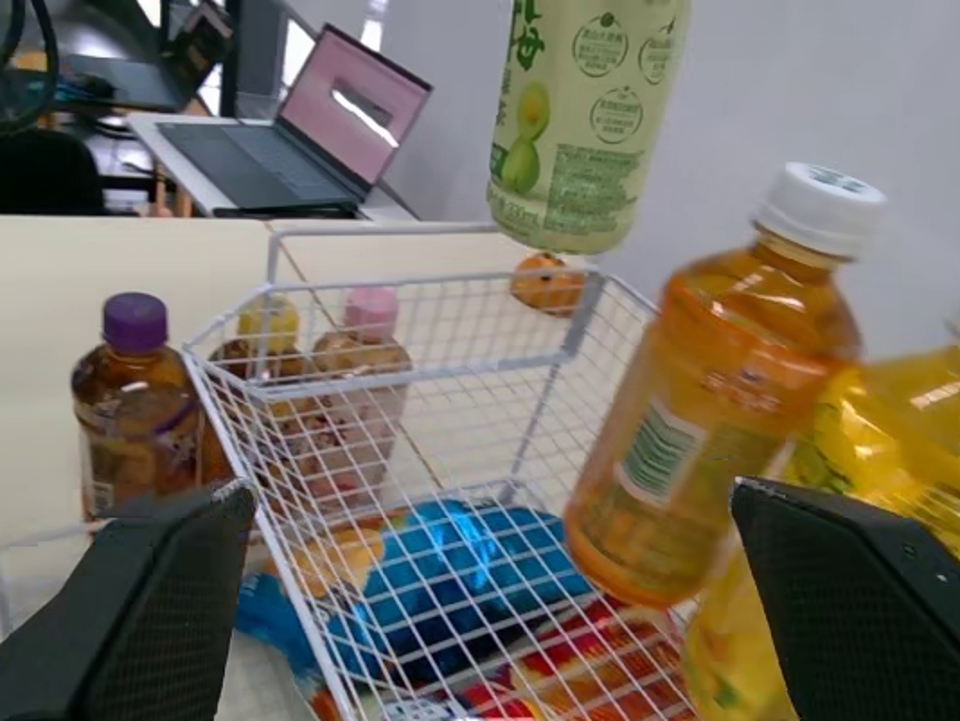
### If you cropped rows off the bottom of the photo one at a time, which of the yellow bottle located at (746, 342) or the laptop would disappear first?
the yellow bottle

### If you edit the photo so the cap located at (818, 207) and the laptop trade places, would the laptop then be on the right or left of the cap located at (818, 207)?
right

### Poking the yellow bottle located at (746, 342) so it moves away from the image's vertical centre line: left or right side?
left

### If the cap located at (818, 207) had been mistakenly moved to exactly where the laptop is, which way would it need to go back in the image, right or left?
right

